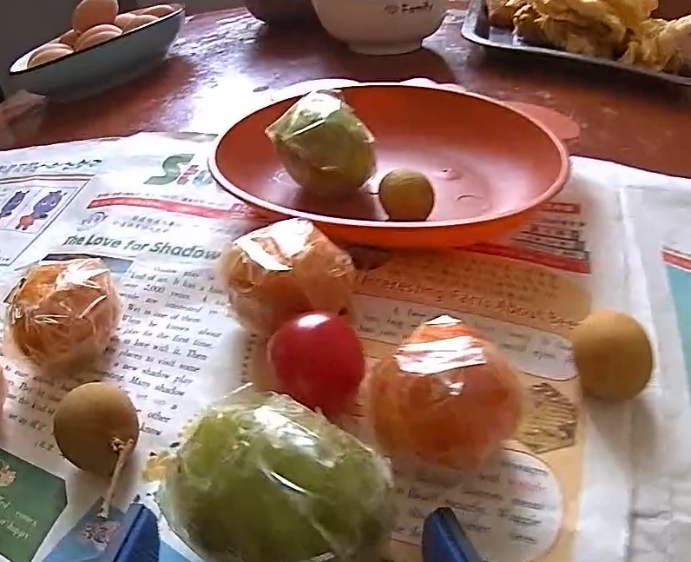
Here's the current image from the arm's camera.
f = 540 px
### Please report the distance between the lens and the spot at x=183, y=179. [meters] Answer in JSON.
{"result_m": 0.264}

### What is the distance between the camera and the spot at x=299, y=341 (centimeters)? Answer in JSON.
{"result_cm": 14.6}

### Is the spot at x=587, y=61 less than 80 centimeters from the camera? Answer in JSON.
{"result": true}

